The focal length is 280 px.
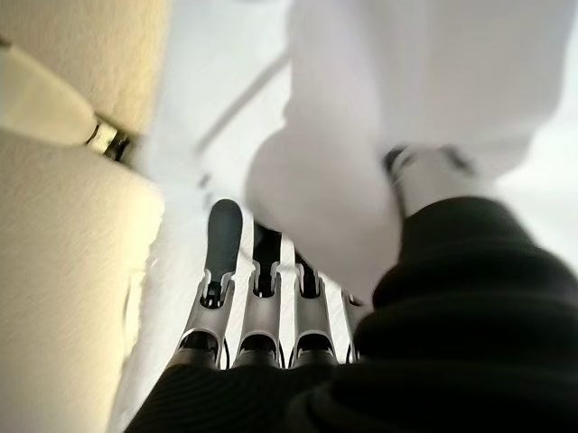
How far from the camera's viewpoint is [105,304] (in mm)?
435

